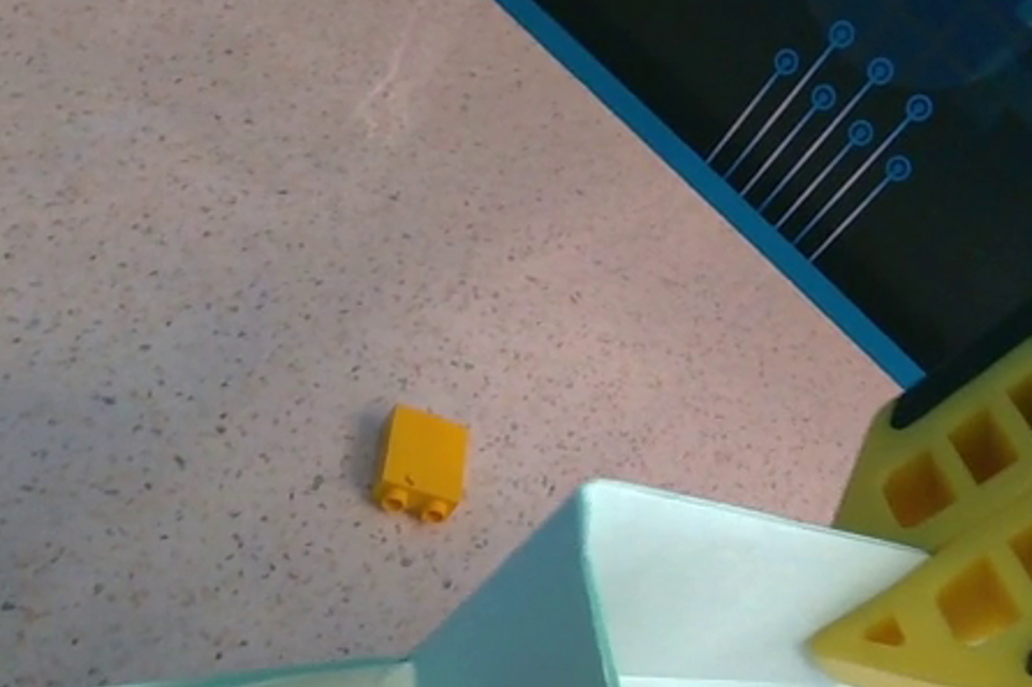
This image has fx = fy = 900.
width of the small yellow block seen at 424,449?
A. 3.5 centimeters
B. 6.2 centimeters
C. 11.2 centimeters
A.

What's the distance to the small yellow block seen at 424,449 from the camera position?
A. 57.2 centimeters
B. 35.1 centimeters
B.

